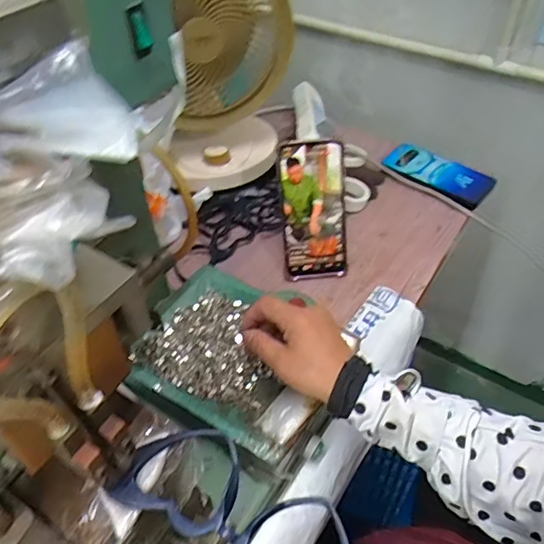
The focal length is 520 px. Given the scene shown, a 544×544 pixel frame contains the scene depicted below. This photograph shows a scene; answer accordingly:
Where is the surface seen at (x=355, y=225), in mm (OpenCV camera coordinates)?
(115, -65, 715)

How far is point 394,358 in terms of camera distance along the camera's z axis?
602mm

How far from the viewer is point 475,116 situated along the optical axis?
0.99 meters

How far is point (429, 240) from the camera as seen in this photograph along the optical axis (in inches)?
27.80

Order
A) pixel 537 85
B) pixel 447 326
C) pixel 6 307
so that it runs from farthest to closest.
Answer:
1. pixel 447 326
2. pixel 537 85
3. pixel 6 307

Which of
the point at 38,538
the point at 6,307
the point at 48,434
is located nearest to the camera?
the point at 6,307

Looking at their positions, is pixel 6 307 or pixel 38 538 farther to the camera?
pixel 38 538

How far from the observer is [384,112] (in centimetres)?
108.9

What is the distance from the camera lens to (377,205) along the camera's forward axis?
0.75 meters

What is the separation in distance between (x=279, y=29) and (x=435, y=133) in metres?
0.57

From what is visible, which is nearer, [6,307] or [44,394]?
[6,307]

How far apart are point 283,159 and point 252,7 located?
0.19m

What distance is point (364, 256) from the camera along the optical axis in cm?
67.3

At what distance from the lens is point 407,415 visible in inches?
15.74

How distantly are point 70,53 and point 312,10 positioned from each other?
1.02 meters

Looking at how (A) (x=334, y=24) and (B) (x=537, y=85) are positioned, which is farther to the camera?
(A) (x=334, y=24)

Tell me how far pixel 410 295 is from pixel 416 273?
1.35 inches

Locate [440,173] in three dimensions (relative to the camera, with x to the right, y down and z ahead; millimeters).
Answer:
(252, -147, 768)

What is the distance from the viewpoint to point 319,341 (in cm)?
43.2

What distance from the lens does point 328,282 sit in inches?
25.33

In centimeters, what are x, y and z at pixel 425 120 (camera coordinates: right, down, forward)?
(31.5, -31.1, 105.1)

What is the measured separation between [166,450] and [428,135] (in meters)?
0.97

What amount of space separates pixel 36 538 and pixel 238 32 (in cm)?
55.7
